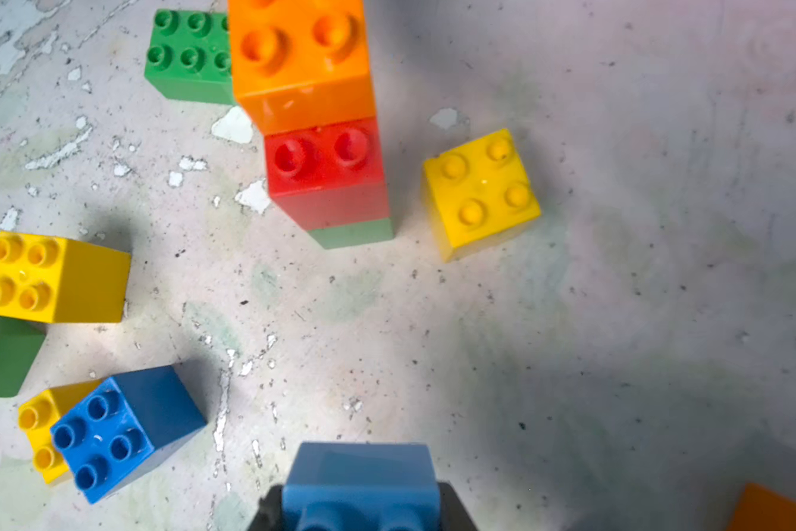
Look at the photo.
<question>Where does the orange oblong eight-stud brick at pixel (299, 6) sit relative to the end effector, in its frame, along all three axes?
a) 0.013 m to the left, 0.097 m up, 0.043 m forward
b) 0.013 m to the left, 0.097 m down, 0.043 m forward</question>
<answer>a</answer>
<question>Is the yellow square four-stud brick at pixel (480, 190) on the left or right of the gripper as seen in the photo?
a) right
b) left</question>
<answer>a</answer>
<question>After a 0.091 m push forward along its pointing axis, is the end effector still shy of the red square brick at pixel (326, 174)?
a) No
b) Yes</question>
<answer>a</answer>
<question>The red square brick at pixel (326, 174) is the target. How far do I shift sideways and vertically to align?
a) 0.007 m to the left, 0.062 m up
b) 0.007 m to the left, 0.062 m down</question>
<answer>a</answer>
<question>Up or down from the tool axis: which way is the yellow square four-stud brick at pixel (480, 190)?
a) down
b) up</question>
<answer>b</answer>
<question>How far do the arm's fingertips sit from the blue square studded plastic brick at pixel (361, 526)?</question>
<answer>0.017 m.</answer>
